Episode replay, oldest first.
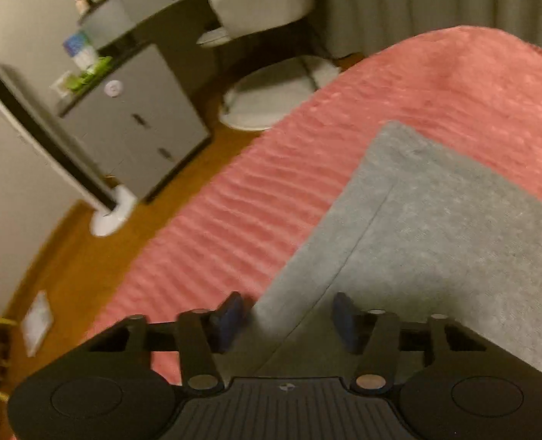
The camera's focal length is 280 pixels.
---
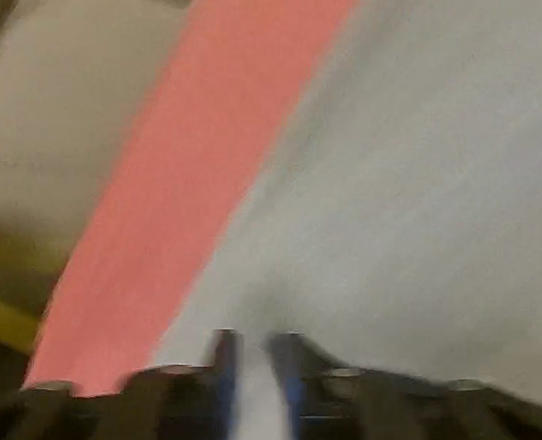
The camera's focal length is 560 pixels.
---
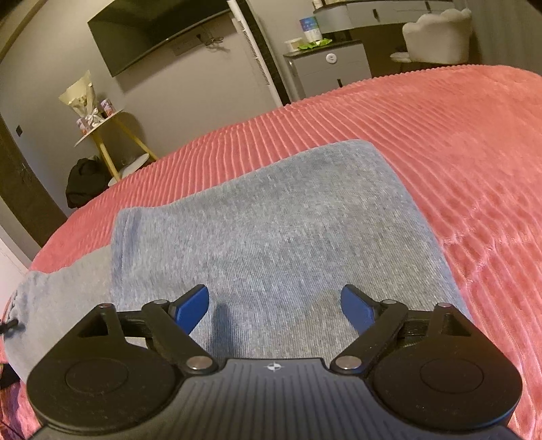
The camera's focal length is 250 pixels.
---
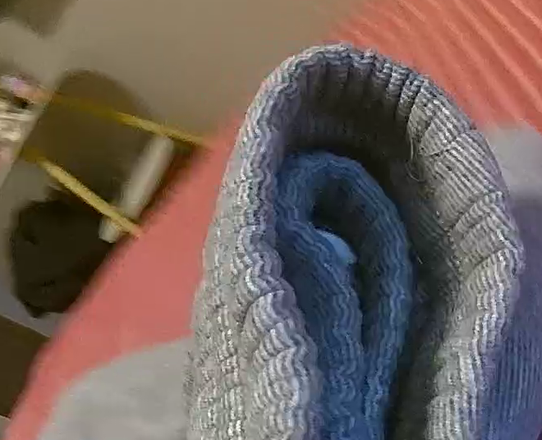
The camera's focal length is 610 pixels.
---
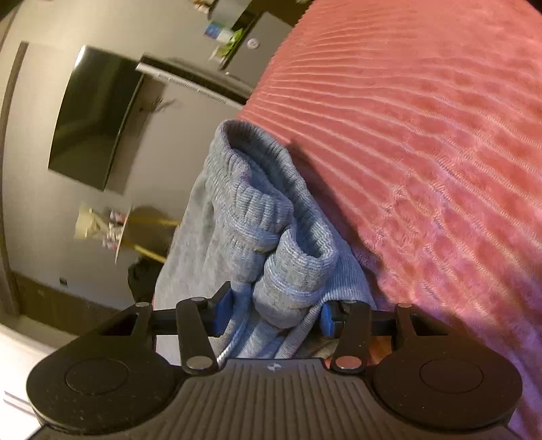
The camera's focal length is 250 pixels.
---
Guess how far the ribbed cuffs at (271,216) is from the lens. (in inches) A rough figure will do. Measured from the camera, the ribbed cuffs at (271,216) is 4 inches away.
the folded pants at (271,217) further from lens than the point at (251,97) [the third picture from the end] No.
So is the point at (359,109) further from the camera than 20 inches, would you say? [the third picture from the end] No.
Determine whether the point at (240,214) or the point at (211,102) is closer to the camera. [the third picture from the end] Between the point at (211,102) and the point at (240,214), the nearer to the camera turns out to be the point at (240,214).
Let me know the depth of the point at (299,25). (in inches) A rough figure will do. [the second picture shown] The point at (299,25) sits 9 inches from the camera.
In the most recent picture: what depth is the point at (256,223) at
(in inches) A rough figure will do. Relative to the camera, the point at (256,223) sits at a depth of 4 inches.
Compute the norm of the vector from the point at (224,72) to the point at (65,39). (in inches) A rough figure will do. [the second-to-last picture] Straight-line distance, the point at (224,72) to the point at (65,39): 21 inches.
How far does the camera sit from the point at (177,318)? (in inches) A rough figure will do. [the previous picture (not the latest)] Measured from the camera, the point at (177,318) is 19 inches away.
